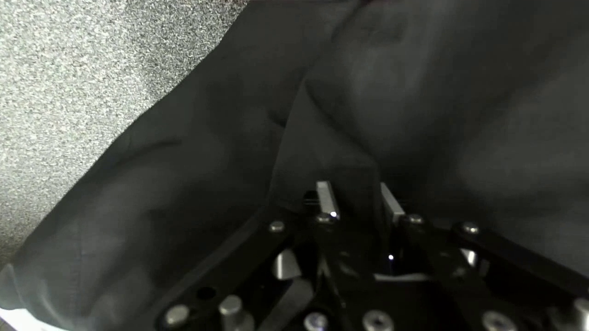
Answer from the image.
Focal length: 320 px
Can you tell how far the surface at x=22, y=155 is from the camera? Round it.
about 116 cm
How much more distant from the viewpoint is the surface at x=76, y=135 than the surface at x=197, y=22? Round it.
about 27 cm
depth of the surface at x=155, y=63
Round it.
about 88 cm
